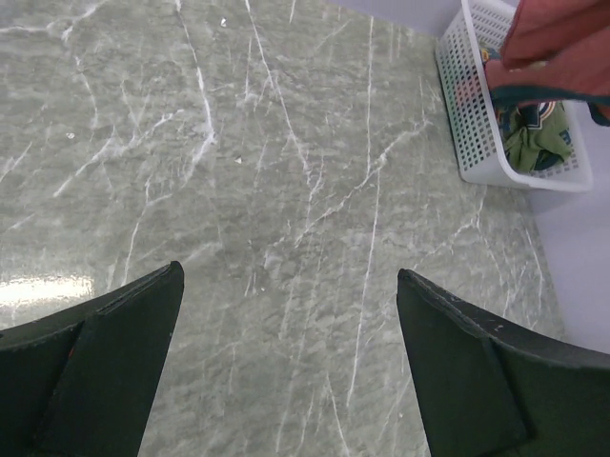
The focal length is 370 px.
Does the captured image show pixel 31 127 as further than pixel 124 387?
Yes

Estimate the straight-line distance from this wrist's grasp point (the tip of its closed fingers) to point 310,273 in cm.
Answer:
31.7

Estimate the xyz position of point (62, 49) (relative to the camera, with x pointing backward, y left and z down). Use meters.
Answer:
(-0.391, 0.256, -0.193)

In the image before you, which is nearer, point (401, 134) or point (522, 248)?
point (401, 134)

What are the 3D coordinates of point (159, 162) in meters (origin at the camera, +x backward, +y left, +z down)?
(-0.411, 0.159, -0.076)

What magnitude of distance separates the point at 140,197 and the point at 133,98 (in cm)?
11.7

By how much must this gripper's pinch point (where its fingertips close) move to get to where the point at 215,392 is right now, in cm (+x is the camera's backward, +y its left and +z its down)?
(-23.0, 8.4, 14.8)

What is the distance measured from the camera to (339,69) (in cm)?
57.7

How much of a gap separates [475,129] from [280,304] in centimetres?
42.4

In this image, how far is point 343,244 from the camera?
0.50 metres

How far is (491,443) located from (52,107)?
17.72 inches

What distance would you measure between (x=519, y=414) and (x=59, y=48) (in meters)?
0.49

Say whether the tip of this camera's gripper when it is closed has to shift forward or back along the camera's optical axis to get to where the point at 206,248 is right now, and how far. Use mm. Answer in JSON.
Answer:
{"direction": "forward", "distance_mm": 262}

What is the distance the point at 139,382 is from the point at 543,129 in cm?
77.6

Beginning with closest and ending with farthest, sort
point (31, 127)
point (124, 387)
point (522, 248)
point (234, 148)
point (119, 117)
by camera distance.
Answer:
point (124, 387) < point (31, 127) < point (119, 117) < point (234, 148) < point (522, 248)

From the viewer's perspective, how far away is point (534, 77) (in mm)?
478

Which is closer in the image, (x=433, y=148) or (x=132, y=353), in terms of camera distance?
(x=132, y=353)

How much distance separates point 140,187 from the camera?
0.39 metres

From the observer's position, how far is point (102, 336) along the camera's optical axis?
0.298 feet

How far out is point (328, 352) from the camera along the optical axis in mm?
450

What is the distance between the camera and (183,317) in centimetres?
38.3

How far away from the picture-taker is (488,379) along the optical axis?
76 mm

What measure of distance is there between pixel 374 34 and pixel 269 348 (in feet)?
1.78

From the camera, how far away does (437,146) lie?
0.64 m

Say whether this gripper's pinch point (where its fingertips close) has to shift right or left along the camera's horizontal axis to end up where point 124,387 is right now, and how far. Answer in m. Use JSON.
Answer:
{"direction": "left", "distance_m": 0.044}

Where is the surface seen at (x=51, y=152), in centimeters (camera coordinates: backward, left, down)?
(-36.3, 24.7, -7.7)

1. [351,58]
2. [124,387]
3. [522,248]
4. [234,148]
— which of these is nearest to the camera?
[124,387]
